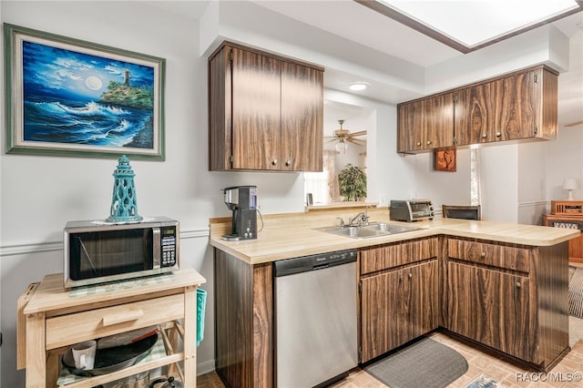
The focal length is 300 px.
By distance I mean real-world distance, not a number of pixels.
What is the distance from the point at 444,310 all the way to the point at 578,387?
852 millimetres

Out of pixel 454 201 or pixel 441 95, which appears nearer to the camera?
pixel 441 95

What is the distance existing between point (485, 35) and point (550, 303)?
192 centimetres

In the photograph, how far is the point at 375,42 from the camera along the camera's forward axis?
2473 millimetres

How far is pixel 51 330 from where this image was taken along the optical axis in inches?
45.9

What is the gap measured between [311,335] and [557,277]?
1.91 meters

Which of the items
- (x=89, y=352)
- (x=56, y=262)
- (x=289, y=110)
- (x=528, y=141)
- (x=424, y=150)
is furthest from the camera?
(x=424, y=150)

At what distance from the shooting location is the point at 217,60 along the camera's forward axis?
1.98 metres

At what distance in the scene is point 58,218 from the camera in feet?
5.42

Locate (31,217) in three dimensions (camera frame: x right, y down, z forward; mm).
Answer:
(-1388, 124, 1589)

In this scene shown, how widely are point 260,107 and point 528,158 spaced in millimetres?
5677

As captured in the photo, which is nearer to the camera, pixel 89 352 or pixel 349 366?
pixel 89 352

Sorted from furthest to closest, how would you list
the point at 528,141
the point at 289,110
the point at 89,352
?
the point at 528,141, the point at 289,110, the point at 89,352

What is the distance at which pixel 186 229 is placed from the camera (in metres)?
2.02

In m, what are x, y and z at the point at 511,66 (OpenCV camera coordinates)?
(1.73, -1.00, 2.34)

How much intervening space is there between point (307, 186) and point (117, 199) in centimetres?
523

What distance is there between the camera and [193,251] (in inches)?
80.8

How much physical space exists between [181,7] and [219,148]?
95 cm

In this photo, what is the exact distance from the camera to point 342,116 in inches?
179

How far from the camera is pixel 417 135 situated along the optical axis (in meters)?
3.09

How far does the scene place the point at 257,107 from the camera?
1.97m

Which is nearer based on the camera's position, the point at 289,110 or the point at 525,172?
the point at 289,110

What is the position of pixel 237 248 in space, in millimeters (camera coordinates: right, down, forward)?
(-320, 320, 1758)
